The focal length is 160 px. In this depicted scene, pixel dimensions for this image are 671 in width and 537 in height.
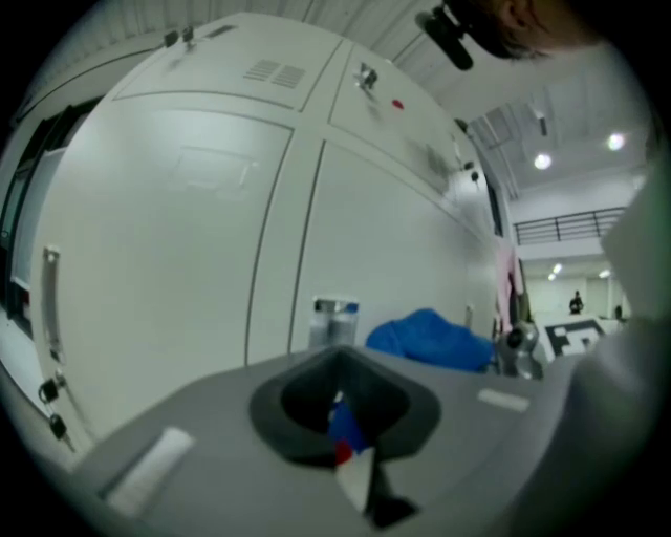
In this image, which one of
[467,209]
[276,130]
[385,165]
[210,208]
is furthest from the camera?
[467,209]

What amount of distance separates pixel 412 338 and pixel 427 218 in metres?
0.161

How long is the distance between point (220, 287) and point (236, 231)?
41mm

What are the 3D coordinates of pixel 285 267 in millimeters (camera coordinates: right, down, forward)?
(-37, 0, 113)

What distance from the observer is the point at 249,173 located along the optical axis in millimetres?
103

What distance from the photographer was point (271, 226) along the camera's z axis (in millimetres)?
110

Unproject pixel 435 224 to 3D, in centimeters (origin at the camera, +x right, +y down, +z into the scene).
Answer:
(14.4, -6.3, 20.4)

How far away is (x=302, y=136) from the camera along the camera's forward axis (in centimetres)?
12.3

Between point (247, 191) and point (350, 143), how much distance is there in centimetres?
12.3

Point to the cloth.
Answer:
[430,339]

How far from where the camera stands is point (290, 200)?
11.7 centimetres

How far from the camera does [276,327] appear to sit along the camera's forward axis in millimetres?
108

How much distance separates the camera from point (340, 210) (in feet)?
0.447

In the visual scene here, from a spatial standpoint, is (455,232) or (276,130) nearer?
(276,130)

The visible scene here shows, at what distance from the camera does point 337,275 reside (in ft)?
0.430

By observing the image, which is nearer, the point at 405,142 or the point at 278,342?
the point at 278,342

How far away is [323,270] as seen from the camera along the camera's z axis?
0.126m

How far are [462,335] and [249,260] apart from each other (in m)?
0.168
